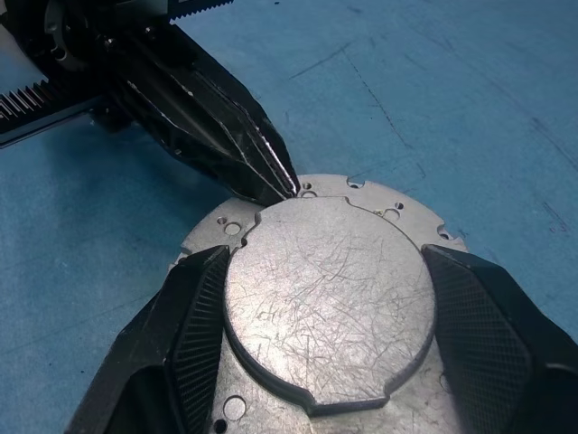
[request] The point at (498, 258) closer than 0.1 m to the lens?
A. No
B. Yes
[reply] A. No
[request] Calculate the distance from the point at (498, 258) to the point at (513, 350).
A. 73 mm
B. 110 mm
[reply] B. 110 mm
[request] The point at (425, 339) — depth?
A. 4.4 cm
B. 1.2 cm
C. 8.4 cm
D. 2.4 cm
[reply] C. 8.4 cm
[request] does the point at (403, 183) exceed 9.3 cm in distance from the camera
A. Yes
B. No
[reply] A. Yes
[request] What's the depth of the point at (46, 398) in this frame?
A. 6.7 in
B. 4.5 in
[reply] B. 4.5 in
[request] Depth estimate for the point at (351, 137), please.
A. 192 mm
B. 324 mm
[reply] A. 192 mm
